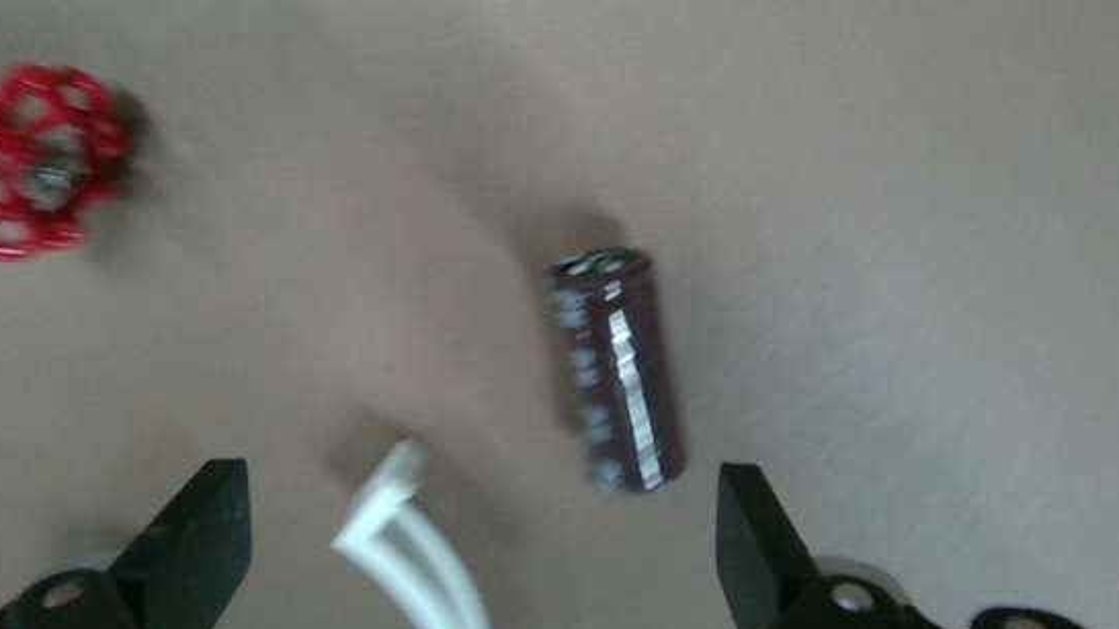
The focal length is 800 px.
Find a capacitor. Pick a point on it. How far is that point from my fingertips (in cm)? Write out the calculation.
Where the fingertips would meet: at (483, 505), depth: about 16.4 cm
Capacitor: at (613, 365), depth: about 20.8 cm
Forward = object depth - fingertip depth = 20.8 - 16.4 = 4.4 cm
Right of the fingertips: about 3.1 cm
Down from the fingertips: about -2.0 cm
Total distance = sqrt(forward^2 + right^2 + down^2) = sqrt(4.4^2 + 3.1^2 + (-2.0)^2) = 5.7 cm
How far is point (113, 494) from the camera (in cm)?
24.8
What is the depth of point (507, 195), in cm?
22.8
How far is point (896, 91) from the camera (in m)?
0.221
